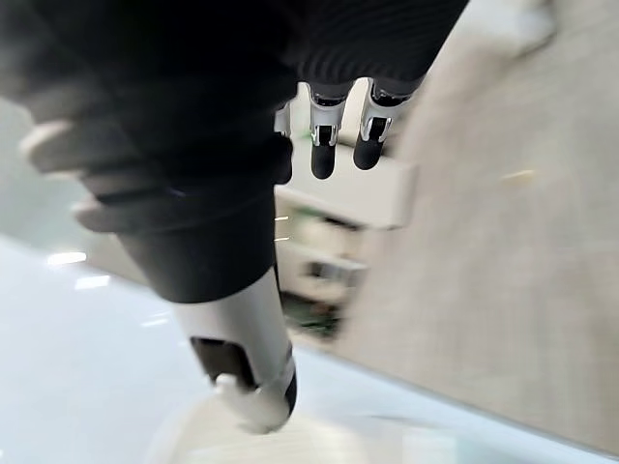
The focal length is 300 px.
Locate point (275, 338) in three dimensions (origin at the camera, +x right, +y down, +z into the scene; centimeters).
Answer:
(-0.9, 4.4, 14.4)

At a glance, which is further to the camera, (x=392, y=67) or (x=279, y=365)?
(x=279, y=365)

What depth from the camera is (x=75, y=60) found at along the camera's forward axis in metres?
0.049

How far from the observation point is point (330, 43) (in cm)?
7.5

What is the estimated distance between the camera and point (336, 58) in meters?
0.082

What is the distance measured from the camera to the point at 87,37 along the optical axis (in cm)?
4.7

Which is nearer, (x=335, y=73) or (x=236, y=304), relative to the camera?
(x=335, y=73)

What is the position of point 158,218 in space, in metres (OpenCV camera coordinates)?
(-0.032, -0.007, 0.073)

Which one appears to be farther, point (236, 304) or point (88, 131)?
point (236, 304)

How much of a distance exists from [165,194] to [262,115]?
0.091ft

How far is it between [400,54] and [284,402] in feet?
0.542

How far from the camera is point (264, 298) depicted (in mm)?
128

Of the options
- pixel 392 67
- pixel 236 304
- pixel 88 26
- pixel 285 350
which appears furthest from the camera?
pixel 285 350

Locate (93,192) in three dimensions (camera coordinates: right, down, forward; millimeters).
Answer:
(-46, -12, 71)

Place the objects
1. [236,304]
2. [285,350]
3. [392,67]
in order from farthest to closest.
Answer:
[285,350] → [236,304] → [392,67]

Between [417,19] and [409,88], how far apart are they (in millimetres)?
31

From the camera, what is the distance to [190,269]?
10.6 cm

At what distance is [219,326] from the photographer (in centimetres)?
12.5

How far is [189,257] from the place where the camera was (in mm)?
103

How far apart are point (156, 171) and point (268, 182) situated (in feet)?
0.085

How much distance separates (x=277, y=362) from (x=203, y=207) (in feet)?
0.345

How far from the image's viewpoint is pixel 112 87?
0.171ft

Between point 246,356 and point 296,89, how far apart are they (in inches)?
4.41
